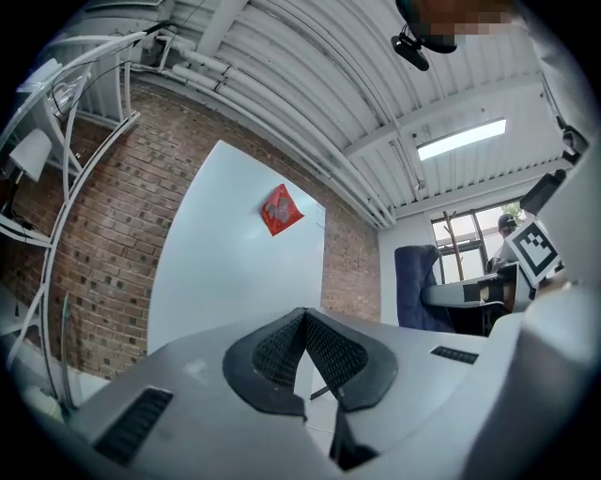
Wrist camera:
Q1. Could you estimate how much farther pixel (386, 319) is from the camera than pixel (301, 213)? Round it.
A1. 1.8 m.

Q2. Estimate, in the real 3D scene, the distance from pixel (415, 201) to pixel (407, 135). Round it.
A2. 1.6 m.

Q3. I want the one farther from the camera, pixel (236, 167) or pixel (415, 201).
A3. Pixel (415, 201).

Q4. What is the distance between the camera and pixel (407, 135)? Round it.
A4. 1.3 m.

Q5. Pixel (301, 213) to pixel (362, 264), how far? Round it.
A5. 2.0 m.

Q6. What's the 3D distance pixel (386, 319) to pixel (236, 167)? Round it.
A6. 3.2 m.

